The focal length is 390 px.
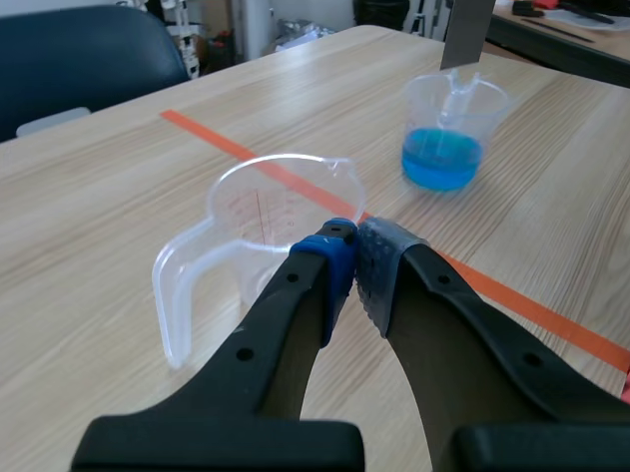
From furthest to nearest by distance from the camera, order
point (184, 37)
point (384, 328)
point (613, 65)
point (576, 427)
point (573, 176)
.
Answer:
point (184, 37) → point (613, 65) → point (573, 176) → point (384, 328) → point (576, 427)

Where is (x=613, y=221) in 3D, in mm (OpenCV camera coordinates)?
(286, -14, 370)

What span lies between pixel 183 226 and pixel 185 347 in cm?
13.3

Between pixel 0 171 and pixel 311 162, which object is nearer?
pixel 311 162

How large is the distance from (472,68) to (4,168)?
69.4 cm

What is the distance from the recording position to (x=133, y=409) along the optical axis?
222mm

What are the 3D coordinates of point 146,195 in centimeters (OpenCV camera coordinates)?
(-16.0, -3.9, 37.3)

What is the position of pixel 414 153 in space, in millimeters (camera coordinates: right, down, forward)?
(94, -78, 371)

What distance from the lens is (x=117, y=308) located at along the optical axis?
0.273m

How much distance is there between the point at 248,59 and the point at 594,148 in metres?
2.186

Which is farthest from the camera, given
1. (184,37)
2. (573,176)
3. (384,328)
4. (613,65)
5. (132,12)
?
(184,37)

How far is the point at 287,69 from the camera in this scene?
0.640 m

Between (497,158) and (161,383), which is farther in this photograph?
(497,158)

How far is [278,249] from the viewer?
0.202 metres

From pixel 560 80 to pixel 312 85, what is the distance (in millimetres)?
423

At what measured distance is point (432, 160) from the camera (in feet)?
1.199

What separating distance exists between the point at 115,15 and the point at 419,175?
21.12 inches

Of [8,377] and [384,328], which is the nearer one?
[384,328]

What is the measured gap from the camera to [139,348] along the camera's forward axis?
0.251m

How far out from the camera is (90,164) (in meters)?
0.410

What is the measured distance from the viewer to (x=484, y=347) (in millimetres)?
64

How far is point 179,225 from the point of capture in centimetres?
34.3

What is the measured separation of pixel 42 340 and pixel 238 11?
2.451 m
